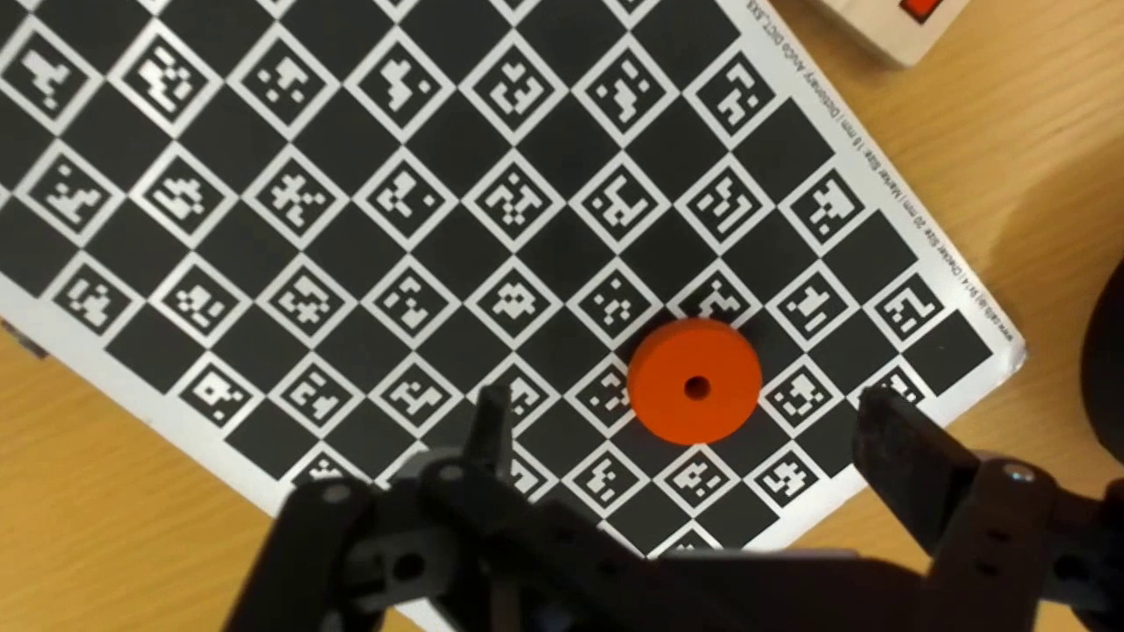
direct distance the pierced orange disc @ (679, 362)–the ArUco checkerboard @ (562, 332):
34 millimeters.
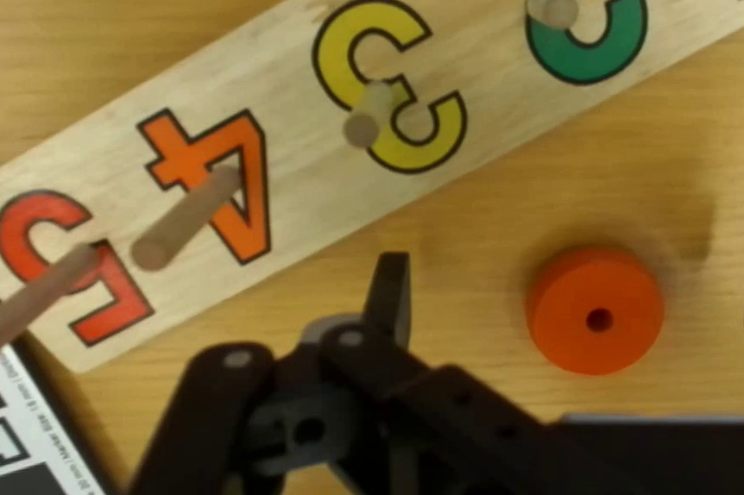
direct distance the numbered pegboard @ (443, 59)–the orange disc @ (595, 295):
74 millimeters.
